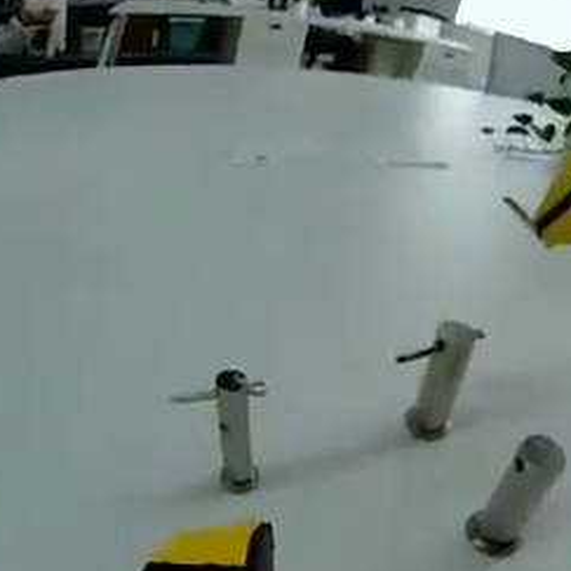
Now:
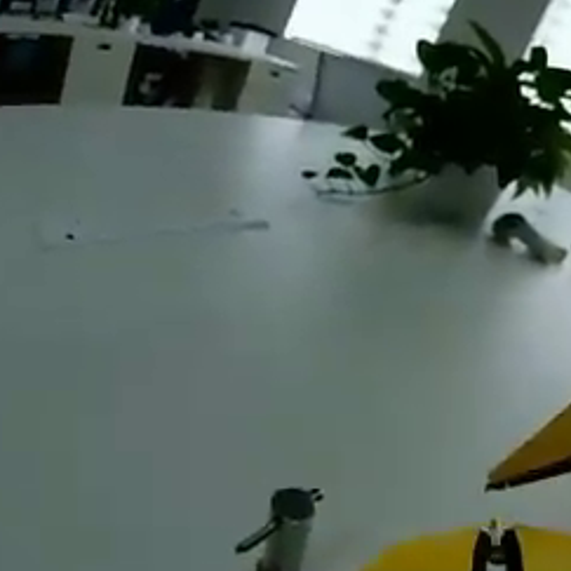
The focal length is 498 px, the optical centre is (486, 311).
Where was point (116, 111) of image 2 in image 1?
[295, 71]
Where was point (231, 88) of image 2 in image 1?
[406, 67]
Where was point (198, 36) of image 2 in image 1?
[369, 19]
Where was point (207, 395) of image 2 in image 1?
[383, 281]
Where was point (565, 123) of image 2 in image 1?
out of view
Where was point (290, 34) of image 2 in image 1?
[461, 19]
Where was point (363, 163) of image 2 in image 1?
[539, 122]
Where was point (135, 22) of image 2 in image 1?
[304, 5]
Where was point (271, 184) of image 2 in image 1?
[451, 136]
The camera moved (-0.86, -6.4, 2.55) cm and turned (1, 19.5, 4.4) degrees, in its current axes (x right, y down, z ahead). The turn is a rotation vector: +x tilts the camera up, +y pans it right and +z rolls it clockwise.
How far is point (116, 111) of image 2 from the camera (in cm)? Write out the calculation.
Same point in image 1: (295, 71)
Lens distortion: too large to triangulate
Depth by eye ≈ 73.0 cm
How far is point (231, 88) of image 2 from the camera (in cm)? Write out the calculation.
Same point in image 1: (406, 67)
Lens distortion: too large to triangulate
Depth by eye ≈ 272.1 cm
